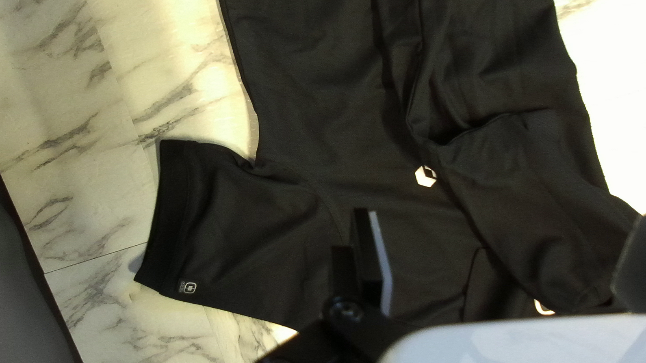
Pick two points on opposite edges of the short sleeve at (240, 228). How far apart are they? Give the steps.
Real span ≈ 15.1 cm
Endpoints: (220, 309), (256, 168)
Span in the image = √((256 - 220)² + (309 - 168)²) = 146 px
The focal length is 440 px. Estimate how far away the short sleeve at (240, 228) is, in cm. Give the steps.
Depth = focal length · real span / span in the image = 440 · 15.1 / 146 = 45.5 cm
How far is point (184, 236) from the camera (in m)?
0.441
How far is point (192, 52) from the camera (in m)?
0.414
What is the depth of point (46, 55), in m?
0.424
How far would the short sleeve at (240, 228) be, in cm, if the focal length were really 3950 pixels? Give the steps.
Depth = focal length · real span / span in the image = 3950 · 15.1 / 146 = 408.5 cm
